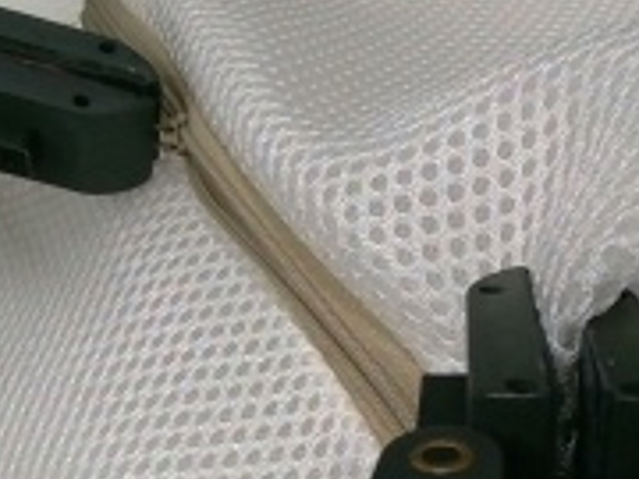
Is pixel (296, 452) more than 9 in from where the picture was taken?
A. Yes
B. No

B

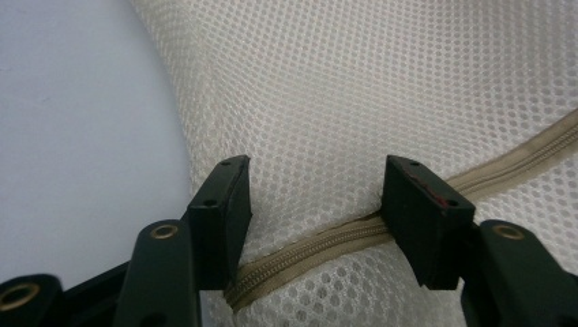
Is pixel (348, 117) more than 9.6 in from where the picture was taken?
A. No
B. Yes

A

